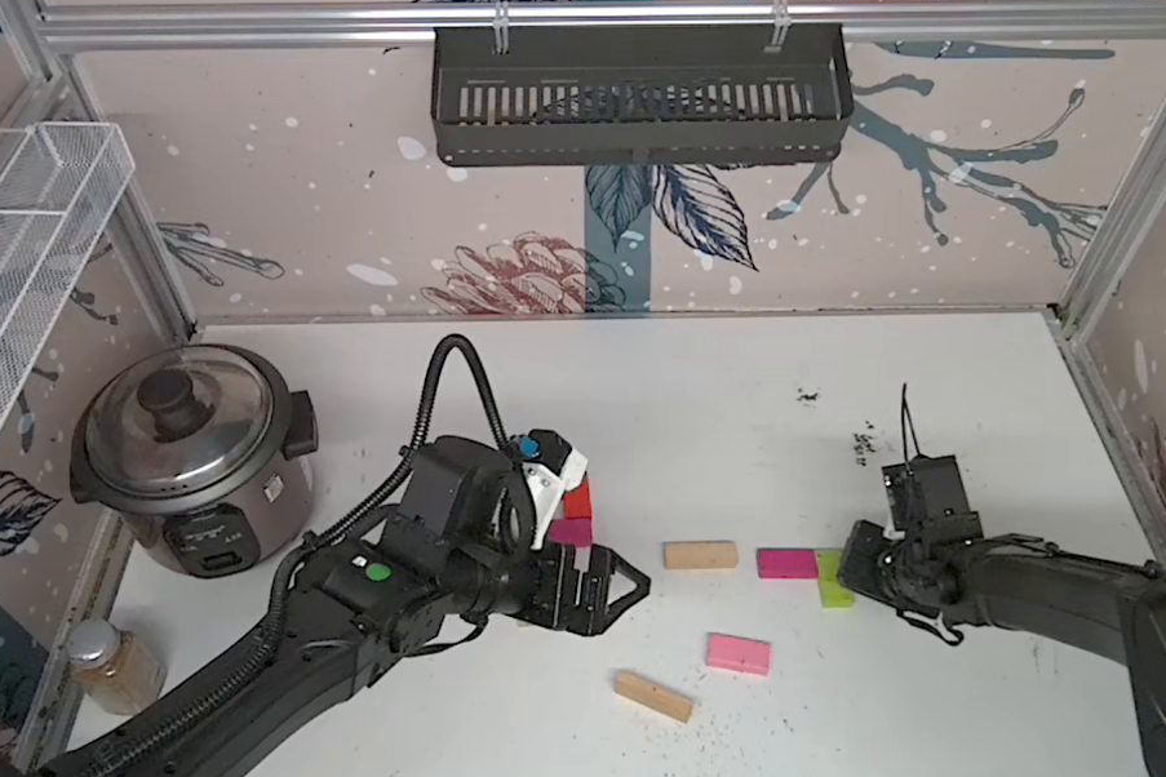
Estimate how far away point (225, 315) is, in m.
1.274
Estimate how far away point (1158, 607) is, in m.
0.505
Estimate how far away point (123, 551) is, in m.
1.042
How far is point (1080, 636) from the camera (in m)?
0.600
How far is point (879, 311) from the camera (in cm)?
128.8
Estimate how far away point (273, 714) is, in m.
0.625
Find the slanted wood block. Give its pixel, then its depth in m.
(634, 688), 0.906 m
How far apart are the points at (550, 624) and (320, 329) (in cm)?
70.1
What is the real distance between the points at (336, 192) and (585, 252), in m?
0.316
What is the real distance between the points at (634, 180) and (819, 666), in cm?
59.4
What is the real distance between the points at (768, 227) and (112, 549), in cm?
87.4
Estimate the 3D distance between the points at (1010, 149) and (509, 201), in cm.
59.3
